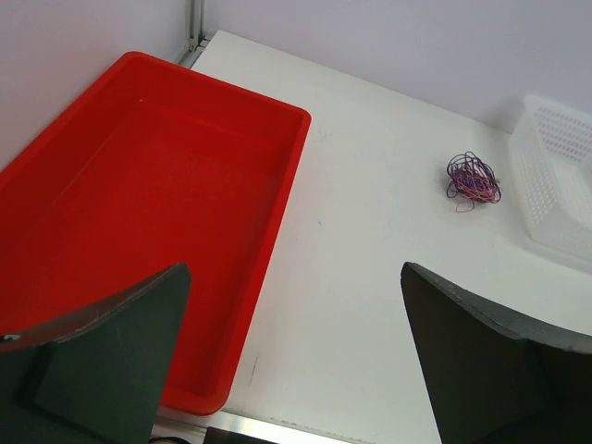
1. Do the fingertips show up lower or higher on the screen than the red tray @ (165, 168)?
Lower.
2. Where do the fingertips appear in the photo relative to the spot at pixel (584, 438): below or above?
Above.
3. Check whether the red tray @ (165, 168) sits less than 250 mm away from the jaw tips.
No.
